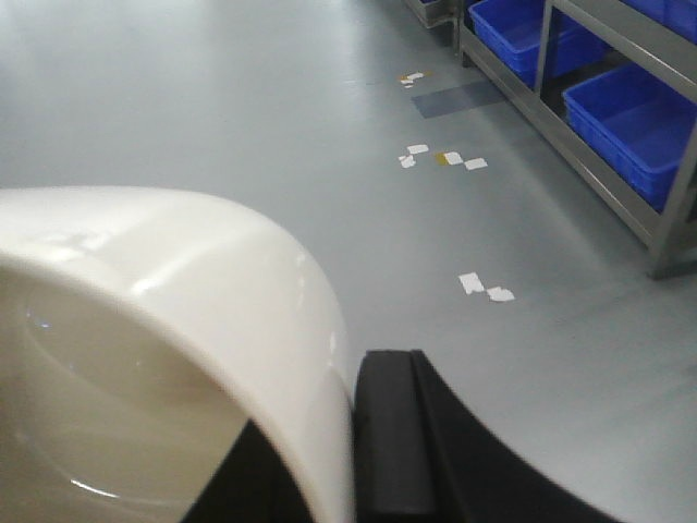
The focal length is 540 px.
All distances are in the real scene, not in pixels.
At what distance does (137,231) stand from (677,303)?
1.408 meters

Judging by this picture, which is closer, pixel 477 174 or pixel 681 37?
pixel 681 37

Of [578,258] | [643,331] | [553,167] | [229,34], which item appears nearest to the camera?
[643,331]

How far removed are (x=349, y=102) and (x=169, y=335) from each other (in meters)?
2.127

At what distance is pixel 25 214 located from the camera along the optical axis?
0.312ft

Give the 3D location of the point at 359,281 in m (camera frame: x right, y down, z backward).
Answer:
(0.040, 0.109, -1.434)

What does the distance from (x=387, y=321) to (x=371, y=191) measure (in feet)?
1.724

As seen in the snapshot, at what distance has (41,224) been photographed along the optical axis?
0.091 meters

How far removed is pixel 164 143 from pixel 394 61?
1.022 metres

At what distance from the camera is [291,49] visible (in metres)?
2.562

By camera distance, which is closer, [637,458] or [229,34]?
[637,458]

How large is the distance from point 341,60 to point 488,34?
760mm

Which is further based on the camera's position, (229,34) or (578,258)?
(229,34)

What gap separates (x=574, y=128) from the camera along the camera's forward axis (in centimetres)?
147.1

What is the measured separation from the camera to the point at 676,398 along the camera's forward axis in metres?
1.082

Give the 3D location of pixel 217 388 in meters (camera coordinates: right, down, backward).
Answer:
(-0.037, 0.043, -0.158)

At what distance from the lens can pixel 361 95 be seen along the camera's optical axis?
7.091ft

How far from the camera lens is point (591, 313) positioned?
1258 millimetres

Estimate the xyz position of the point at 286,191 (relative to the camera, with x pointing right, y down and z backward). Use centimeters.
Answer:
(-19.1, -16.4, -177.3)

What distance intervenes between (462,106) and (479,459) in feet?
6.651

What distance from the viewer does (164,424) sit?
16.9 cm

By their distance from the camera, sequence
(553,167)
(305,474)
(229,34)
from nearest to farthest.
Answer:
(305,474) < (553,167) < (229,34)

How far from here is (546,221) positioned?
4.908ft
